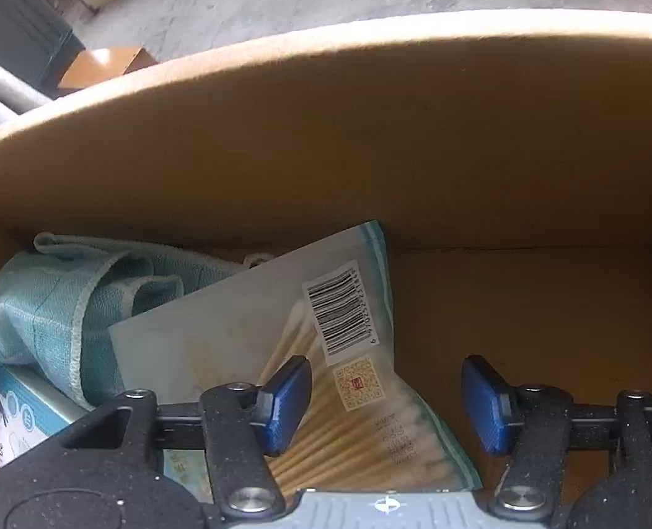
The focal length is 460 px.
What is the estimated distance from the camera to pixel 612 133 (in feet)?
0.339

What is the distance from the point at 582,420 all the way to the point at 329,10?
110.2 cm

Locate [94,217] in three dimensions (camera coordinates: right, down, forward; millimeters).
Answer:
(-118, -23, 212)

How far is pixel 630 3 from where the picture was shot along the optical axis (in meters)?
0.719

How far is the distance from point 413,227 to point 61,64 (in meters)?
1.469

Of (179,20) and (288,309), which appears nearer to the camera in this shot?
(288,309)

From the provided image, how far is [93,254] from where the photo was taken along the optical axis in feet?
0.705

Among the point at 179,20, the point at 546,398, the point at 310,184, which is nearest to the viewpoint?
the point at 546,398

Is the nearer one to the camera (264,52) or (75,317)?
(264,52)

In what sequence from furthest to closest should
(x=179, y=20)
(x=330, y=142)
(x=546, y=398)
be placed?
(x=179, y=20) > (x=330, y=142) > (x=546, y=398)

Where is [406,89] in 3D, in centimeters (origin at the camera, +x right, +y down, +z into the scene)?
(1.9, -4.3, 10.6)

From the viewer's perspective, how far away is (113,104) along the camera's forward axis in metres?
0.126

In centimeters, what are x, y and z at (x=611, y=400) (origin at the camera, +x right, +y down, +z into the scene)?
(10.9, 5.4, 14.9)

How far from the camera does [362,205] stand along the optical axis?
16.9 cm

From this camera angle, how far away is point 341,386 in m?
0.164

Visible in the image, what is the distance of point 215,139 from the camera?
5.43 inches

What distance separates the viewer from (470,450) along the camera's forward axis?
163 mm

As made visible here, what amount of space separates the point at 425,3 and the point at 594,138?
3.167 feet

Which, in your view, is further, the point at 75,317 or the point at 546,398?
the point at 75,317

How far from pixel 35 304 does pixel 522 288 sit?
221mm

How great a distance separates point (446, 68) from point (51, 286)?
19.8cm

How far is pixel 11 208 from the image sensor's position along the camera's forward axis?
0.715 ft

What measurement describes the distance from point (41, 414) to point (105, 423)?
0.182 meters
